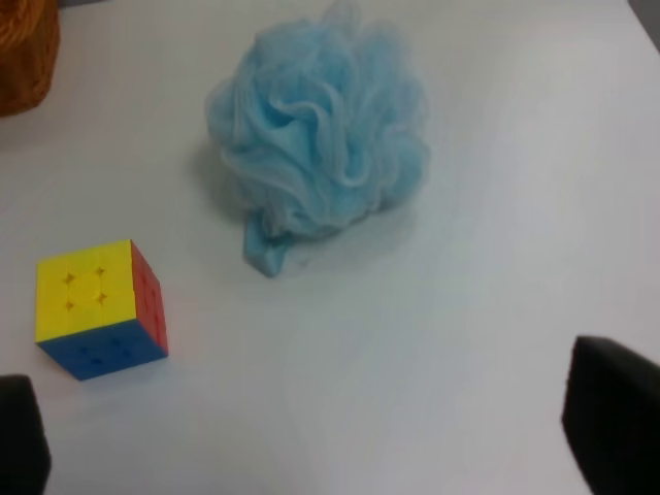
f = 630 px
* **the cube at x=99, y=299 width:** 6.6 cm
